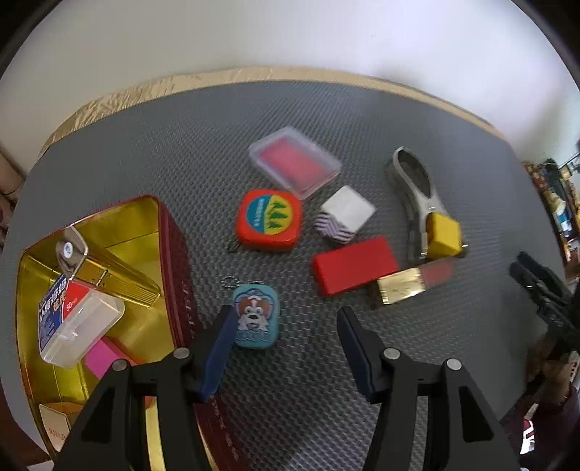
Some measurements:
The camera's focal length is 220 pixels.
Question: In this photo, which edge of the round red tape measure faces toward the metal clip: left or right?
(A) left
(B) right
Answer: B

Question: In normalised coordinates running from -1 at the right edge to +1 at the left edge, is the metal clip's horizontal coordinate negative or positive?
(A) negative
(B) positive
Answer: A

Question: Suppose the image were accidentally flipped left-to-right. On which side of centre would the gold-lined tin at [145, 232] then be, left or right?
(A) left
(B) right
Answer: B

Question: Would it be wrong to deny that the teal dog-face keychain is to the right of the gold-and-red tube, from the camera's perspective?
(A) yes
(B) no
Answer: B

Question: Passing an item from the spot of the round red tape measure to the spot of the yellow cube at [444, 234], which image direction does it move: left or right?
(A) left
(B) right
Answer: B

